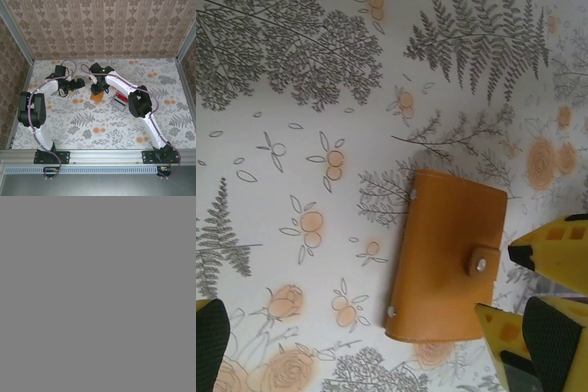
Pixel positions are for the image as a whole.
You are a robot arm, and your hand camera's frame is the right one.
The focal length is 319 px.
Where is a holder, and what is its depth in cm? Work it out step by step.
Location: (448, 257)
Opposite edges: (432, 342), (465, 179)
Apparent size = sqrt((465 - 432)^2 + (342 - 179)^2) = 166 px
True size ≈ 10.3 cm
Depth = focal length * true size / apparent size = 319 * 10.3 / 166 = 19.8 cm
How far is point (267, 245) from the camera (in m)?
0.161
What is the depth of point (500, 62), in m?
0.243
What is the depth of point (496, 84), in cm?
24.2
